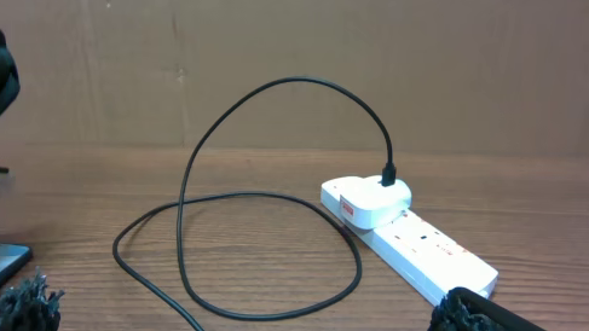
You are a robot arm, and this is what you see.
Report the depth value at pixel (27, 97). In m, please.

Approximately 0.601 m.

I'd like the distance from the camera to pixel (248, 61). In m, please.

Approximately 0.582 m.

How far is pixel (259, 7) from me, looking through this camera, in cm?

Approximately 55.2 cm.

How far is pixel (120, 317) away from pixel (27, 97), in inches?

Approximately 18.8 in.

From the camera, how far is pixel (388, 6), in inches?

Approximately 21.8 in.

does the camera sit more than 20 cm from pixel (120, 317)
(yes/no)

Yes.

